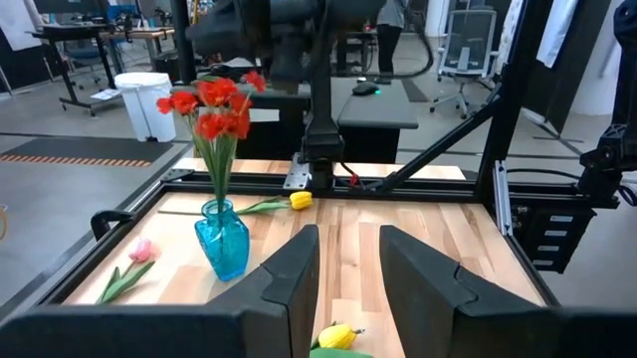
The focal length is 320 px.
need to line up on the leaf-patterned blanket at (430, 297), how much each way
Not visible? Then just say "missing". missing
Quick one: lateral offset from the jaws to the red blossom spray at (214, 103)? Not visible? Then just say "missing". Left by 16.0 centimeters
